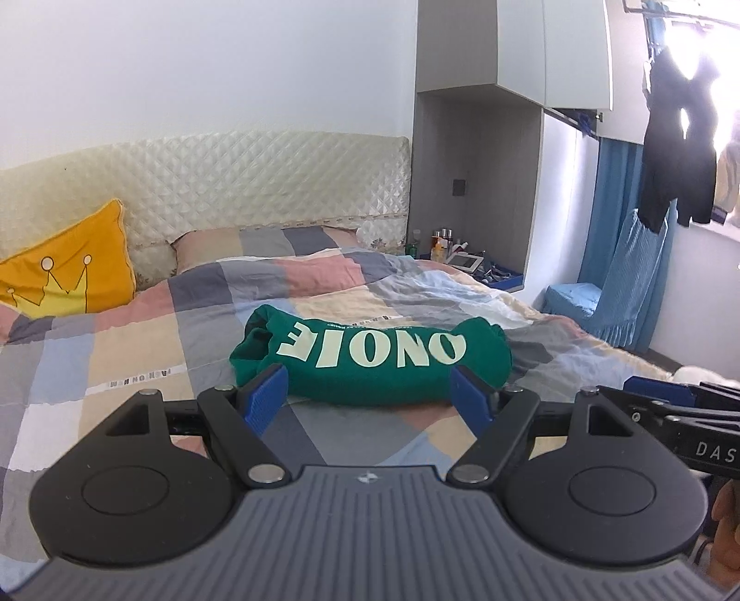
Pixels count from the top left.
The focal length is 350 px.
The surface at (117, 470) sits 5 centimetres from the camera.
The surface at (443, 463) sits 45 centimetres from the camera.
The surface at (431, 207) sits 171 centimetres from the camera.
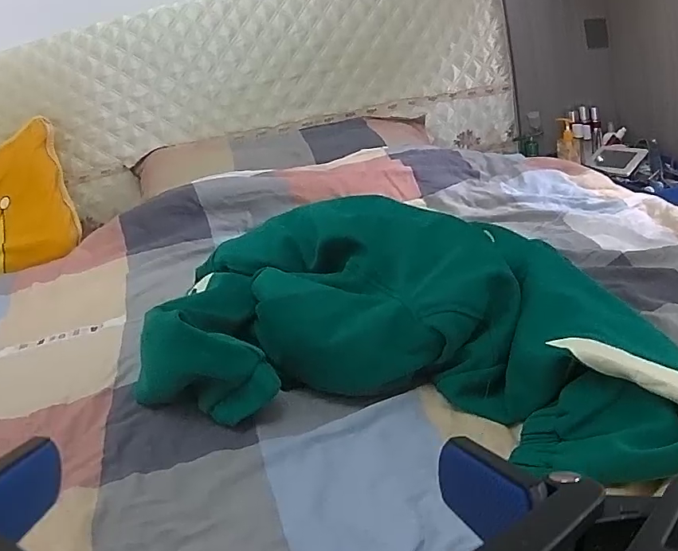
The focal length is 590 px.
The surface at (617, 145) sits 159 centimetres from the camera.
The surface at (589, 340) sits 46 centimetres from the camera.
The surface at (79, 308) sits 93 centimetres from the camera.
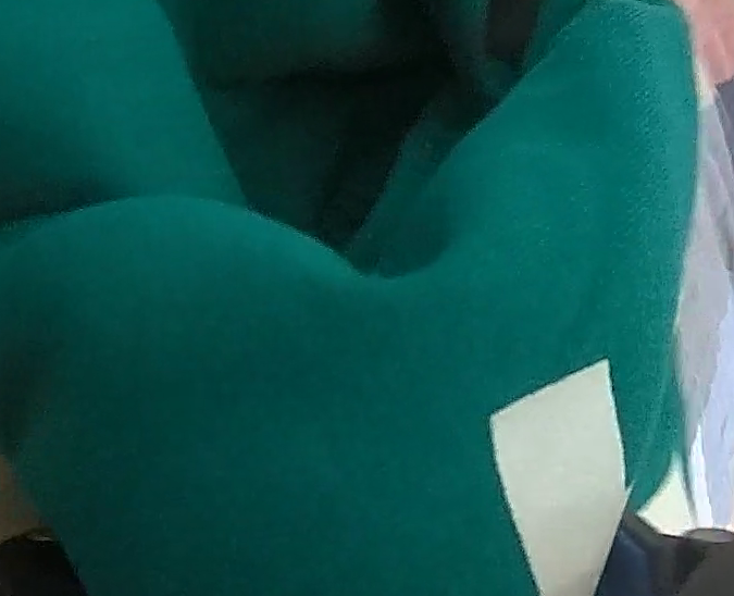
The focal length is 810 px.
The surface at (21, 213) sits 11 centimetres from the camera.
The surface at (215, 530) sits 9 centimetres from the camera.
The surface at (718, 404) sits 65 centimetres from the camera.
